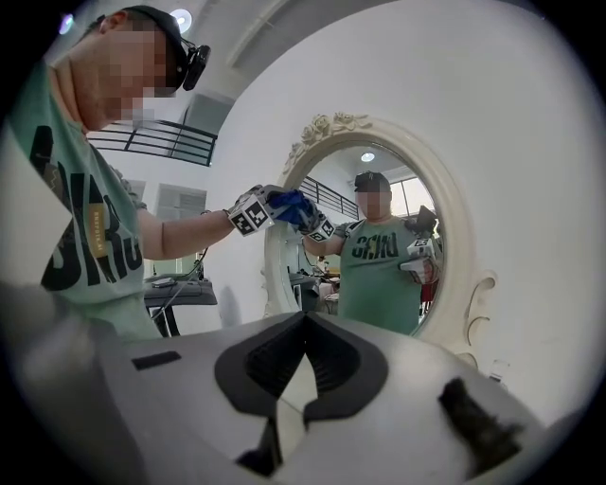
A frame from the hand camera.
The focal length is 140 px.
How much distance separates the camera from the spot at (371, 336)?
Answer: Close to 6.9 cm.
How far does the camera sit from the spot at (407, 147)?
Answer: Around 19.5 cm.
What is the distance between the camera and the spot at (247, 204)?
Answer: Roughly 30.4 cm.
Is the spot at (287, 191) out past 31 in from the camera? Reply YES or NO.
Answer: NO
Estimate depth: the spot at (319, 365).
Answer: 8.4 cm.
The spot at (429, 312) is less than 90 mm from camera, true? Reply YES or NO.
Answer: NO
